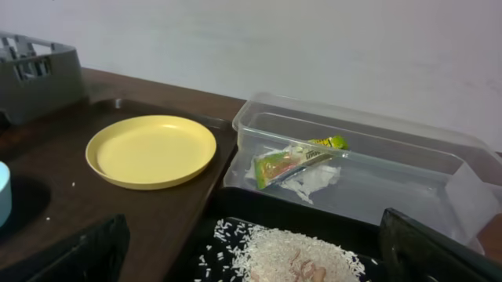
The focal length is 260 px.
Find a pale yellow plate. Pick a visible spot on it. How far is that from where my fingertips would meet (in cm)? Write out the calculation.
Where the fingertips would meet: pixel (248, 233), depth ~ 9.5 cm
Pale yellow plate: pixel (150, 152), depth ~ 39.5 cm
Forward = object depth - fingertip depth = 39.5 - 9.5 = 30.0 cm
Right of the fingertips ~ -15.2 cm
Down from the fingertips ~ -1.6 cm
Straight-line distance = sqrt(forward**2 + right**2 + down**2) = sqrt(30.0**2 + (-15.2)**2 + (-1.6)**2) = 33.7 cm
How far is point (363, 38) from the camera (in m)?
0.499
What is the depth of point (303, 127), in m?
0.386
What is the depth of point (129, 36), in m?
0.622
